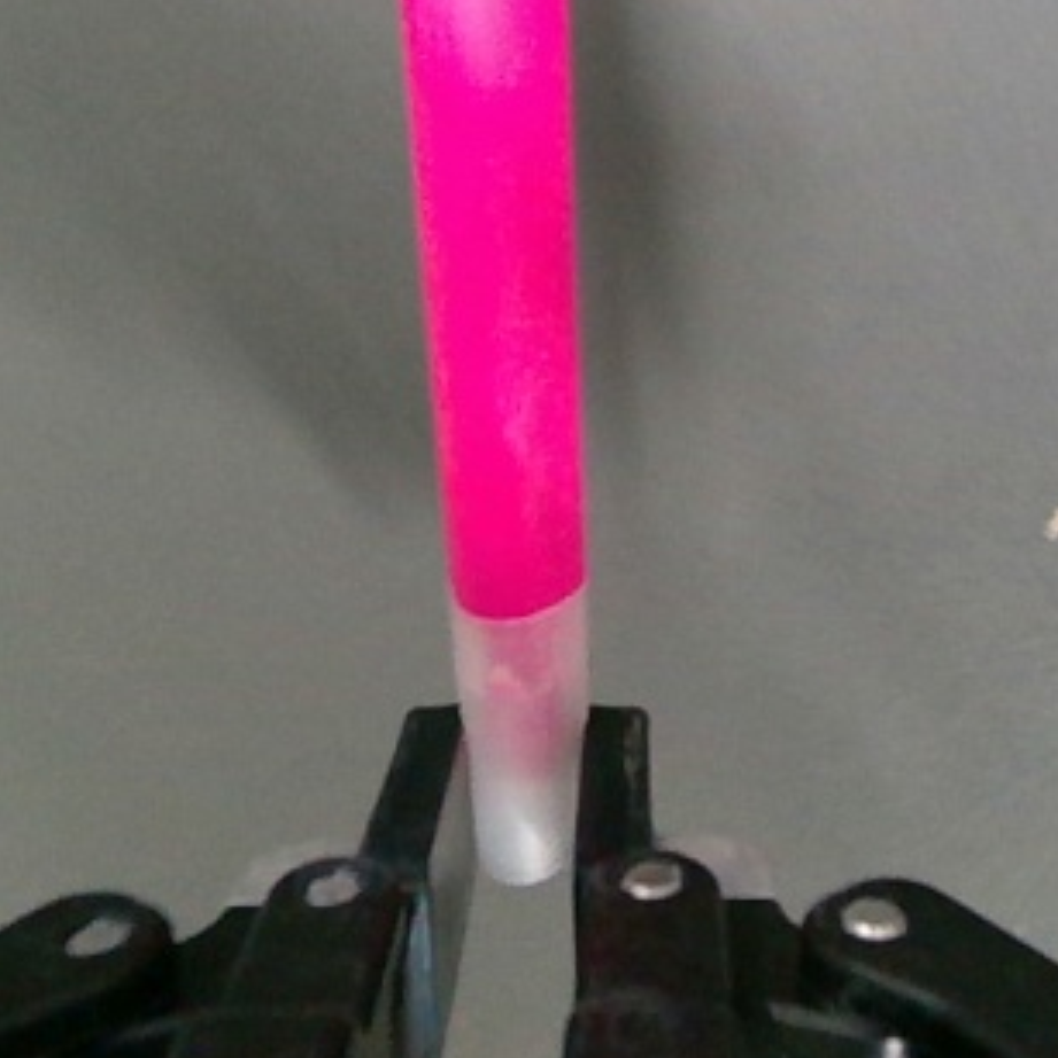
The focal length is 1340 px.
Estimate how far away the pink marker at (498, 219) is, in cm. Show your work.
Actual size ≈ 1.4 cm
Opposite edges: (419, 222), (574, 217)
Apparent size = √((574 − 419)² + (222 − 217)²) = 155 px
Distance = focal length × actual size / apparent size = 1340 × 1.4 / 155 = 12.1 cm
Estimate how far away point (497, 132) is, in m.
0.12
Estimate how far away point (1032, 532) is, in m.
0.18
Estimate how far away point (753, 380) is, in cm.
18.1
